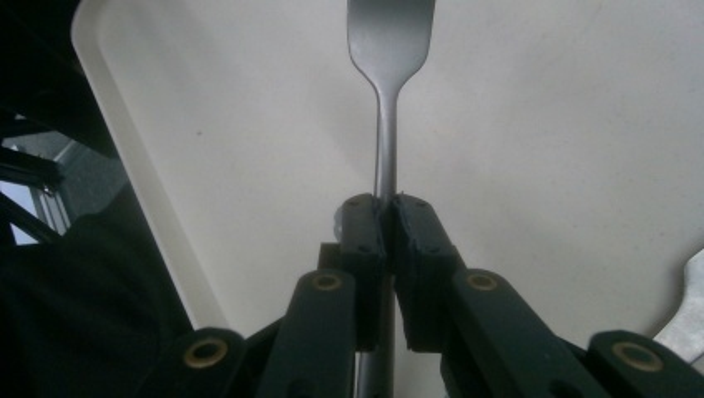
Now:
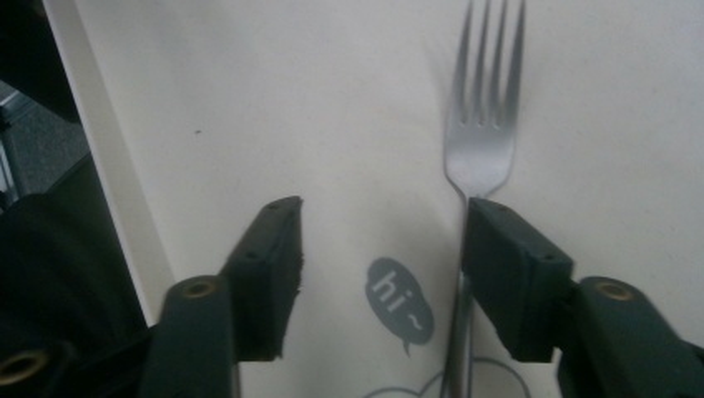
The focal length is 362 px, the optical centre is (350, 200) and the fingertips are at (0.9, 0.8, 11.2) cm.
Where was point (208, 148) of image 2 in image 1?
[209, 145]
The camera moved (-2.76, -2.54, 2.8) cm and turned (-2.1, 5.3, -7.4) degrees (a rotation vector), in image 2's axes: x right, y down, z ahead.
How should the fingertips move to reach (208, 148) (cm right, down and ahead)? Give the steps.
Match in image 1: (209, 145)
Lens distortion: small
Corrected for the turn = (209, 145) rotated by (2.1, -5.3, 7.4) degrees = (177, 108)
Shift in y = 108 − 148 = -40 px
Pixels from centre = 108 − 200 = -92 px
Depth = (focal length × move down − pixels from centre × move ahead) ÷ shift = (362 × (-2.54) − (-92) × 2.8) ÷ (-40) = (-919.48 − (-257.6)) ÷ (-40) = -661.88 ÷ (-40) = 16.5 cm
Right of the camera = (x − centre x) × depth ÷ focal length = (208 − 350) × 16.5 ÷ 362 = -6.5 cm
Down from the camera = (y − centre y) × depth ÷ focal length = (148 − 200) × 16.5 ÷ 362 = -2.4 cm
From the fingertips = (right, down, depth) − fingertips = (-6.5, -2.4, 16.5) − (0.9, 0.8, 11.2) = (-7.4, -3.2, 5.3) cm
Between the fingers? no
